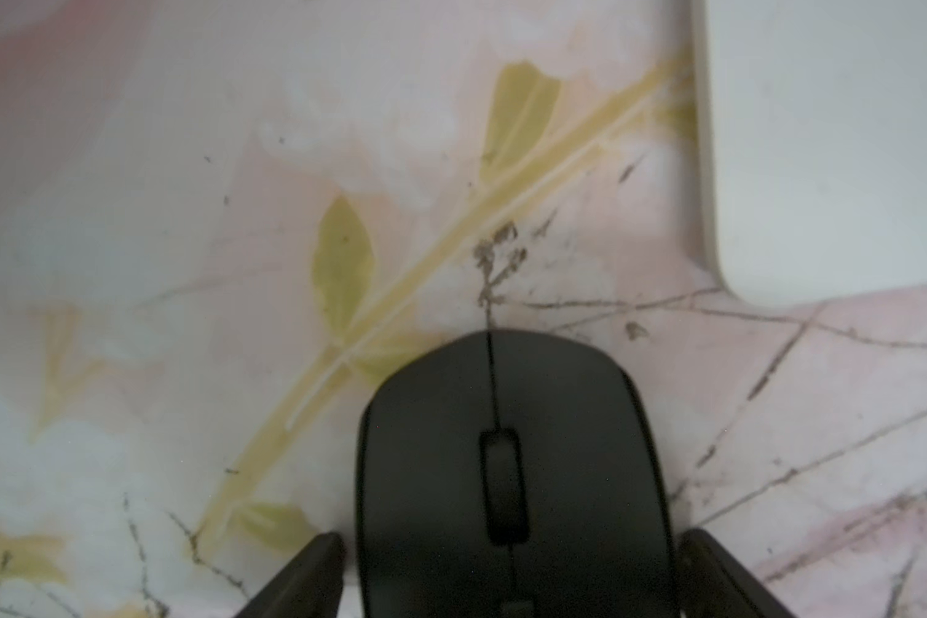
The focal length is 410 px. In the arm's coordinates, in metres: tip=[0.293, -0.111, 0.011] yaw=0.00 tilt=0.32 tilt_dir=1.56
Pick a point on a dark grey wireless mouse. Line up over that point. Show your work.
Dark grey wireless mouse: at (515, 503)
Going straight down, the gripper lands at: (511, 554)
Error right in the picture ≈ 0.001 m
Error up in the picture ≈ 0.019 m
Picture right, in the arm's axes = (cos(yaw), sin(yaw)) = (cos(0.00), sin(0.00)) = (1.000, 0.000)
Picture up, in the arm's axes = (-sin(yaw), cos(yaw)) = (0.000, 1.000)
Move = error right · picture right + error up · picture up = 0.001 · (1.000, 0.000) + 0.019 · (0.000, 1.000) = (0.001, 0.019) m
Goal = tip + move = (0.293, -0.111) + (0.001, 0.019) = (0.294, -0.092) m
Length of the move = √(0.001² + 0.019²) = 0.019 m
Already lined up (within 0.02 m)? 0.019 < 0.02, so yes
